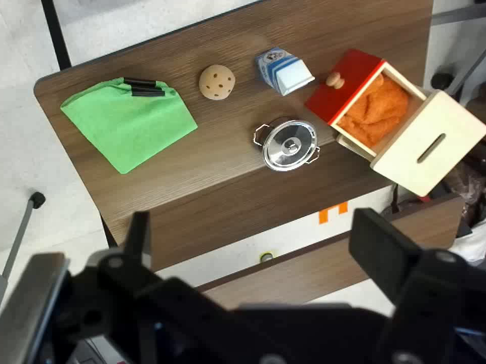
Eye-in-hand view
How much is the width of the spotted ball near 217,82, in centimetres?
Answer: 5.1 cm.
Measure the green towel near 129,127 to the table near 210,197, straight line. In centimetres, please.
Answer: 20.8 cm.
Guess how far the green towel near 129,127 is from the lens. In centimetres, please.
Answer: 57.8 cm.
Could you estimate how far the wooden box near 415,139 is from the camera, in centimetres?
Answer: 57.6 cm.
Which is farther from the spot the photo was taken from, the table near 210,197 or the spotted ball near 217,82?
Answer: The table.
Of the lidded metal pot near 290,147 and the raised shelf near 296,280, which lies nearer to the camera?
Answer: The lidded metal pot.
